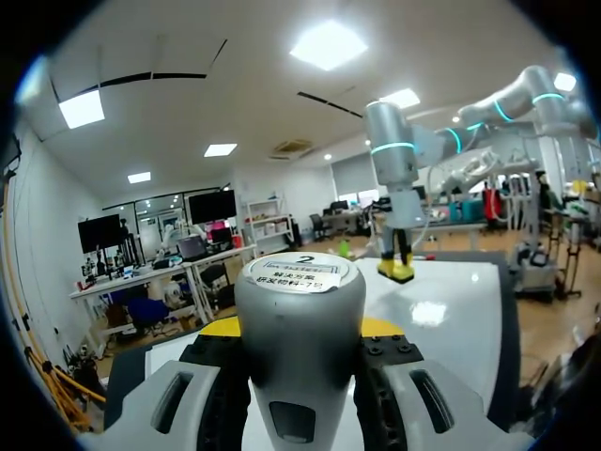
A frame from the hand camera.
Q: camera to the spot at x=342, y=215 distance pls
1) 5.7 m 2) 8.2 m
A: 1
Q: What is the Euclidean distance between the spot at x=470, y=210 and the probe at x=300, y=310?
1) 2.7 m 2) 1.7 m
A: 2
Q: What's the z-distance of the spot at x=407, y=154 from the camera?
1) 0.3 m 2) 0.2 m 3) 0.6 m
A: 1
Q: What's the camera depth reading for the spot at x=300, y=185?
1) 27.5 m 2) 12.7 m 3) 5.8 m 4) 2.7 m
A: 3
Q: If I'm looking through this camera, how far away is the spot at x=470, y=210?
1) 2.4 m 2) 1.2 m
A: 2
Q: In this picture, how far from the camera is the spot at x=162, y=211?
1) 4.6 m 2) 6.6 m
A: 1
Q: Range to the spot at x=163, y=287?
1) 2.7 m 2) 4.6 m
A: 1
